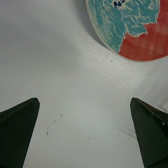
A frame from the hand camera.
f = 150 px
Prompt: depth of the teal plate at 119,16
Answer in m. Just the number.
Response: 0.243

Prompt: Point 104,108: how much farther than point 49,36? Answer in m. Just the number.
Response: 0.066

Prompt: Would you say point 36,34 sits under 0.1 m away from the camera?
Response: no

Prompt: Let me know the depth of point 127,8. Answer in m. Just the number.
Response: 0.243

